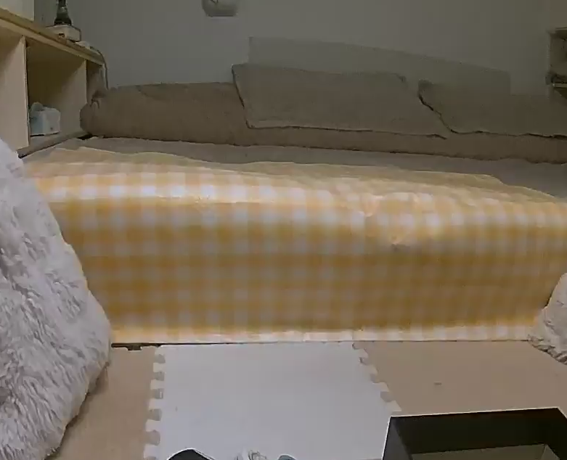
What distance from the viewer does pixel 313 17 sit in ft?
6.996

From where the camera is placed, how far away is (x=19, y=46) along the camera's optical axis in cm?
101.9

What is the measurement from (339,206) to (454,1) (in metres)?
1.912

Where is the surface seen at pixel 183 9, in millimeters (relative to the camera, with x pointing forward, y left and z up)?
(2034, 361, 902)

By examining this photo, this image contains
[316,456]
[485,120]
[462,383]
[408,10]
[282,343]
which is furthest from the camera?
[408,10]

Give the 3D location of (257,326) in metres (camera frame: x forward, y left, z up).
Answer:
(0.793, 0.038, -0.143)

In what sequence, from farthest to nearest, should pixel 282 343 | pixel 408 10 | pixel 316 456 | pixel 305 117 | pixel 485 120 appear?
pixel 408 10
pixel 485 120
pixel 305 117
pixel 282 343
pixel 316 456

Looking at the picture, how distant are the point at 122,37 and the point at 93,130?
53.4cm

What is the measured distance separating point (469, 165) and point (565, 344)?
47.18 inches

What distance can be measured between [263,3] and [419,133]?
80.3 centimetres

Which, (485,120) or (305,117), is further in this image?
(485,120)

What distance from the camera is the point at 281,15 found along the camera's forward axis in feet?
6.921

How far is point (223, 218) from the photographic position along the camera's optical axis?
71.0cm

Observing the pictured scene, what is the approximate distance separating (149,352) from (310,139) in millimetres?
1238

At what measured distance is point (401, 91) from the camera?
2130 mm

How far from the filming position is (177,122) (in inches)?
69.95

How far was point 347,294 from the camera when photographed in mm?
784

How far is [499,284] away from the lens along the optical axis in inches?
32.13

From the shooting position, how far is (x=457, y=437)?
1.622 feet

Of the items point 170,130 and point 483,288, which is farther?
point 170,130

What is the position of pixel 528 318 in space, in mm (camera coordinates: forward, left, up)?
(858, -425, -131)

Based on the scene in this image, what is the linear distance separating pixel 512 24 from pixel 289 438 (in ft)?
7.757
